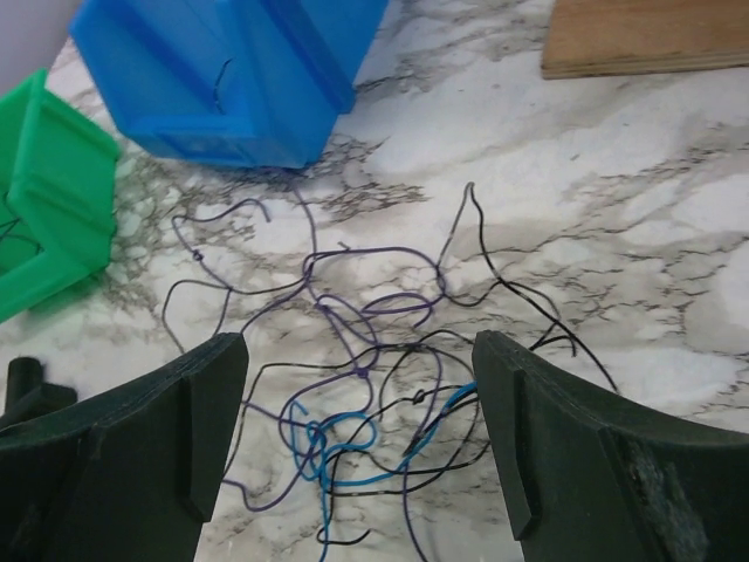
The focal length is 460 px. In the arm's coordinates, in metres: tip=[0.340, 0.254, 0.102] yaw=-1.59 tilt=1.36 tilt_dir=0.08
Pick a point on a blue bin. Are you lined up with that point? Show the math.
Blue bin: pixel (225, 82)
Where the gripper would land, going straight down: (439, 398)
Gap right in the image ≈ -0.155 m
Gap up in the image ≈ 0.266 m
Image right, in the arm's axes = (cos(yaw), sin(yaw)) = (cos(-1.59), sin(-1.59)) = (-0.019, -1.000)
Image up, in the arm's axes = (-sin(yaw), cos(yaw)) = (1.000, -0.019)
Move = gap right × image right + gap up × image up = -0.155 × (-0.019, -1.000) + 0.266 × (1.000, -0.019) = (0.269, 0.150) m
New position = tip + move = (0.340, 0.254) + (0.269, 0.150) = (0.609, 0.404) m
Distance to move = √(0.269² + 0.150²) = 0.308 m
Lined up (within 0.02 m)? 0.308 ≥ 0.02, so no
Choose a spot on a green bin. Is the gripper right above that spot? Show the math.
Green bin: pixel (59, 160)
Where the gripper would land, going straight down: (439, 398)
Gap right in the image ≈ -0.271 m
Gap up in the image ≈ 0.195 m
Image right, in the arm's axes = (cos(yaw), sin(yaw)) = (cos(-1.59), sin(-1.59)) = (-0.019, -1.000)
Image up, in the arm's axes = (-sin(yaw), cos(yaw)) = (1.000, -0.019)
Move = gap right × image right + gap up × image up = -0.271 × (-0.019, -1.000) + 0.195 × (1.000, -0.019) = (0.200, 0.267) m
New position = tip + move = (0.340, 0.254) + (0.200, 0.267) = (0.540, 0.521) m
Distance to move = √(0.200² + 0.267²) = 0.334 m
Lined up (within 0.02 m)? 0.334 ≥ 0.02, so no
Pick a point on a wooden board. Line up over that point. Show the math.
Wooden board: pixel (599, 38)
Where the gripper would land, going straight down: (439, 398)
Gap right in the image ≈ 0.108 m
Gap up in the image ≈ 0.173 m
Image right, in the arm's axes = (cos(yaw), sin(yaw)) = (cos(-1.59), sin(-1.59)) = (-0.019, -1.000)
Image up, in the arm's axes = (-sin(yaw), cos(yaw)) = (1.000, -0.019)
Move = gap right × image right + gap up × image up = 0.108 × (-0.019, -1.000) + 0.173 × (1.000, -0.019) = (0.171, -0.111) m
New position = tip + move = (0.340, 0.254) + (0.171, -0.111) = (0.511, 0.143) m
Distance to move = √(0.171² + (-0.111)²) = 0.204 m
Lined up before moving (within 0.02 m)? 0.204 ≥ 0.02, so no
